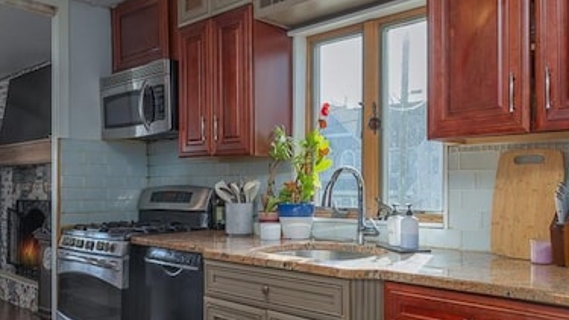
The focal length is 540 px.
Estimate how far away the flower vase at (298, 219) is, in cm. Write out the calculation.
Edge pixels: (295, 203), (295, 240)
True size ~ 18.6 cm
Apparent size = 240 - 203 = 37 px
Depth = focal length * true size / apparent size = 540 * 18.6 / 37 = 271.5 cm
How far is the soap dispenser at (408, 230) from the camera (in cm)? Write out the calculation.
Edge pixels: (409, 204), (409, 250)
True size ~ 19.4 cm
Apparent size = 250 - 204 = 46 px
Depth = focal length * true size / apparent size = 540 * 19.4 / 46 = 227.7 cm
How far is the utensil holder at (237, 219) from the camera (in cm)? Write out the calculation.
Edge pixels: (239, 202), (239, 236)
True size ~ 18.5 cm
Apparent size = 236 - 202 = 34 px
Depth = focal length * true size / apparent size = 540 * 18.5 / 34 = 293.8 cm
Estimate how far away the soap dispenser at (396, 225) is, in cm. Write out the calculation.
Edge pixels: (396, 204), (392, 246)
True size ~ 17.7 cm
Apparent size = sqrt((396 - 392)**2 + (246 - 204)**2) = 42 px
Depth = focal length * true size / apparent size = 540 * 17.7 / 42 = 227.6 cm
